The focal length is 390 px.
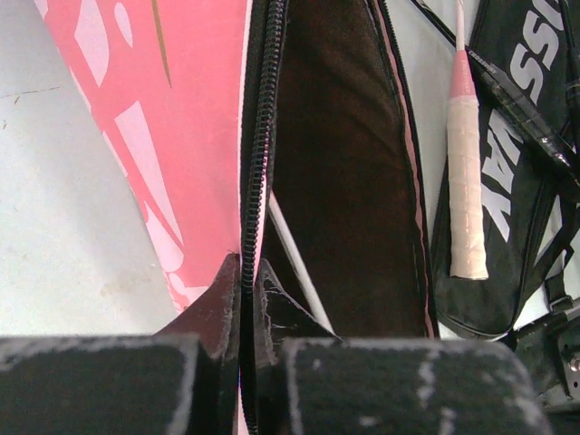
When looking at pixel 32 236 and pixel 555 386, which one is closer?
pixel 32 236

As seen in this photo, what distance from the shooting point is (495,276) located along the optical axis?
39.1cm

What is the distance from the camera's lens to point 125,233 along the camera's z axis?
0.877 feet

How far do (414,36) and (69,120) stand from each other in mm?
311

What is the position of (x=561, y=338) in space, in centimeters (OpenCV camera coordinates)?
(27.1, 12.2, 41.3)

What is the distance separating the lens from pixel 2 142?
239mm

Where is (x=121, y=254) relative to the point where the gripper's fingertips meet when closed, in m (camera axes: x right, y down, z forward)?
(-0.103, 0.008, 0.117)

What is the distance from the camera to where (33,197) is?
0.24 m

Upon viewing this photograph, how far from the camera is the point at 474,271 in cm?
36.2

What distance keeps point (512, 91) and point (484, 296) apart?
197mm

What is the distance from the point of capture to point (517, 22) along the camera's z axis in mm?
420

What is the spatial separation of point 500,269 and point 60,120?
0.41m

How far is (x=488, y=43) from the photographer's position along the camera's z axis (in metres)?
0.41

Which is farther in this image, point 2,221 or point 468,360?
point 2,221

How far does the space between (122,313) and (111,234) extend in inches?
2.21

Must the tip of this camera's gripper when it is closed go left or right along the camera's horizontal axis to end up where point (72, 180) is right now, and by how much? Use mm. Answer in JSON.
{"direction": "left", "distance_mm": 134}

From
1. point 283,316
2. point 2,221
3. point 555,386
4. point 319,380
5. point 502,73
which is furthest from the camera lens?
point 555,386

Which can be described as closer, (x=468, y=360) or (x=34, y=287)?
(x=468, y=360)

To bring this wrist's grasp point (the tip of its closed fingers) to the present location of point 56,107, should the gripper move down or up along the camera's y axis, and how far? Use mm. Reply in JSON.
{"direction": "up", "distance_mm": 94}

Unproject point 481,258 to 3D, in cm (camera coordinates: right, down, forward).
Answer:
(17.1, 3.7, 36.6)

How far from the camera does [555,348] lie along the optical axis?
1.353 feet

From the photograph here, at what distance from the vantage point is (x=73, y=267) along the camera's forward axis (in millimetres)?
253

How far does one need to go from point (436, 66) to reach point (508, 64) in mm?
89

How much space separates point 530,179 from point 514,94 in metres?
0.09

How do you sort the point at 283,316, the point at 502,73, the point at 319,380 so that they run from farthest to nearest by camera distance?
the point at 502,73
the point at 283,316
the point at 319,380

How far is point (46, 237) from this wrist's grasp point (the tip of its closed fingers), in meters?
0.18

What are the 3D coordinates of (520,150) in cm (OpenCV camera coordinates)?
(23.5, -6.8, 41.9)
